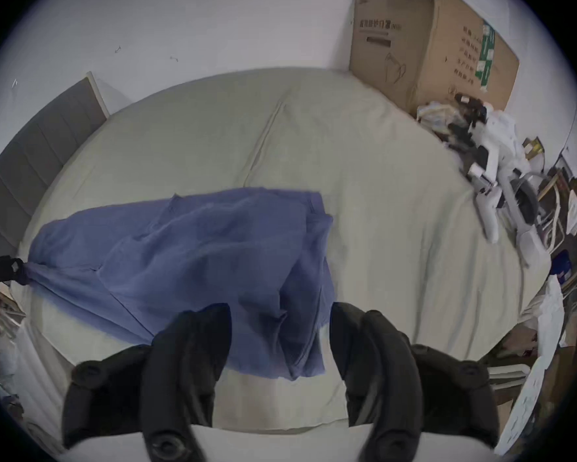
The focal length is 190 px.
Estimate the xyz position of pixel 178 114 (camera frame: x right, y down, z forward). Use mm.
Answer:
(-305, -327, 394)

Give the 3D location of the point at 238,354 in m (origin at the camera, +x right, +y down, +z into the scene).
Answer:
(-0.047, 0.119, 0.150)

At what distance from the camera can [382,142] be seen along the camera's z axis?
305 millimetres

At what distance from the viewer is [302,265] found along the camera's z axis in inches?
7.62

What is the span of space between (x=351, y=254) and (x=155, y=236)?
0.799ft

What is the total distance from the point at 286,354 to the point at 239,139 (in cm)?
32.6

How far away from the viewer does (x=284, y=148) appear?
0.916ft

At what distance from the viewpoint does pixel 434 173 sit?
27.1 cm

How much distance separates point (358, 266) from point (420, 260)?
0.084 meters

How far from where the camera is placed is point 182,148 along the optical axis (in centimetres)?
29.0

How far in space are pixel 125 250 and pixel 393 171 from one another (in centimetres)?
42.4

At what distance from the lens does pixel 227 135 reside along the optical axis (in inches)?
12.00

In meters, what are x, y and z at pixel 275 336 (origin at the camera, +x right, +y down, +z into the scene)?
(-0.012, 0.100, 0.159)

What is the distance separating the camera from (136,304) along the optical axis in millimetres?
159

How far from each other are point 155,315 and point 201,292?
0.064 m

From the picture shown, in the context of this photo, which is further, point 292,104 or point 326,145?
point 292,104

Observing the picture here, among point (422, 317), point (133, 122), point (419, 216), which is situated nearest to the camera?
point (422, 317)

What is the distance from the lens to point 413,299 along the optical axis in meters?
0.161

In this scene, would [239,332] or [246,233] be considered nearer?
[239,332]

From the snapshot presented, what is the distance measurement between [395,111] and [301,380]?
0.633 metres

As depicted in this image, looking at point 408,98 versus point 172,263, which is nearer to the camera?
point 172,263

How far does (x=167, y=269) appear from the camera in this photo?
0.185m

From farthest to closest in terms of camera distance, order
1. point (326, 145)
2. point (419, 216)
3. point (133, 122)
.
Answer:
1. point (133, 122)
2. point (326, 145)
3. point (419, 216)
